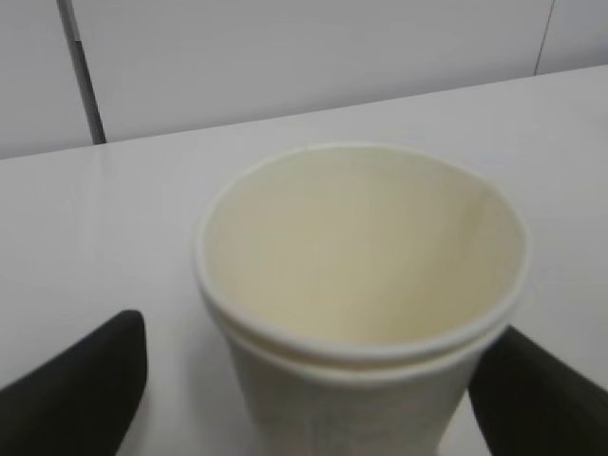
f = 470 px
measured depth of the spot at pixel [104, 178] = 274 millimeters
measured depth of the spot at pixel [222, 150] = 304 millimeters
measured depth of the spot at pixel [185, 373] = 163 millimeters
